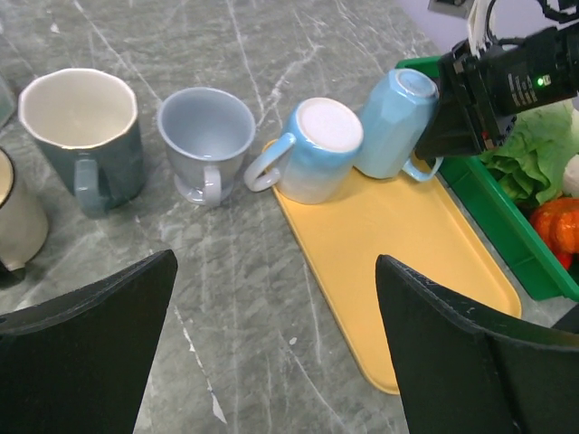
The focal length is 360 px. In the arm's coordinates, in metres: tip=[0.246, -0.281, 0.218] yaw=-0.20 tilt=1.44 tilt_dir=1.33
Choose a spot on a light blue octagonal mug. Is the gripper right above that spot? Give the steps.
Light blue octagonal mug: pixel (396, 112)
Where the gripper would land: (221, 354)
Gap right in the picture ≈ 0.144 m
Gap up in the picture ≈ 0.229 m
Picture right, in the arm's axes = (cos(yaw), sin(yaw)) = (cos(-0.20), sin(-0.20)) = (0.980, -0.199)
Picture up, in the arm's axes = (-sin(yaw), cos(yaw)) = (0.199, 0.980)
Move = gap right × picture right + gap up × picture up = 0.144 × (0.980, -0.199) + 0.229 × (0.199, 0.980) = (0.187, 0.196) m
Goal = tip + move = (0.246, -0.281) + (0.187, 0.196) = (0.433, -0.085) m
Distance to move = √(0.187² + 0.196²) = 0.271 m
Lined up (within 0.02 m)? 0.271 ≥ 0.02, so no
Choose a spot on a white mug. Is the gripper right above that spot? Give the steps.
White mug: pixel (23, 216)
Where the gripper would land: (221, 354)
Gap right in the picture ≈ -0.170 m
Gap up in the picture ≈ 0.081 m
Picture right, in the arm's axes = (cos(yaw), sin(yaw)) = (cos(-0.20), sin(-0.20)) = (0.980, -0.199)
Picture up, in the arm's axes = (-sin(yaw), cos(yaw)) = (0.199, 0.980)
Move = gap right × picture right + gap up × picture up = -0.170 × (0.980, -0.199) + 0.081 × (0.199, 0.980) = (-0.150, 0.113) m
Goal = tip + move = (0.246, -0.281) + (-0.150, 0.113) = (0.096, -0.168) m
Distance to move = √((-0.150)² + 0.113²) = 0.188 m
Lined up (within 0.02 m)? 0.188 ≥ 0.02, so no
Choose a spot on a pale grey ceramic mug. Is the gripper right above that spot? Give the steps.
Pale grey ceramic mug: pixel (205, 126)
Where the gripper would land: (221, 354)
Gap right in the picture ≈ -0.046 m
Gap up in the picture ≈ 0.200 m
Picture right, in the arm's axes = (cos(yaw), sin(yaw)) = (cos(-0.20), sin(-0.20)) = (0.980, -0.199)
Picture up, in the arm's axes = (-sin(yaw), cos(yaw)) = (0.199, 0.980)
Move = gap right × picture right + gap up × picture up = -0.046 × (0.980, -0.199) + 0.200 × (0.199, 0.980) = (-0.005, 0.205) m
Goal = tip + move = (0.246, -0.281) + (-0.005, 0.205) = (0.241, -0.076) m
Distance to move = √((-0.005)² + 0.205²) = 0.205 m
Lined up (within 0.02 m)? 0.205 ≥ 0.02, so no
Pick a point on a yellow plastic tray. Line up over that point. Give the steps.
Yellow plastic tray: pixel (404, 219)
Where the gripper would land: (221, 354)
Gap right in the picture ≈ 0.204 m
Gap up in the picture ≈ 0.169 m
Picture right, in the arm's axes = (cos(yaw), sin(yaw)) = (cos(-0.20), sin(-0.20)) = (0.980, -0.199)
Picture up, in the arm's axes = (-sin(yaw), cos(yaw)) = (0.199, 0.980)
Move = gap right × picture right + gap up × picture up = 0.204 × (0.980, -0.199) + 0.169 × (0.199, 0.980) = (0.234, 0.125) m
Goal = tip + move = (0.246, -0.281) + (0.234, 0.125) = (0.480, -0.156) m
Distance to move = √(0.234² + 0.125²) = 0.265 m
Lined up before the move (within 0.02 m)? 0.265 ≥ 0.02, so no
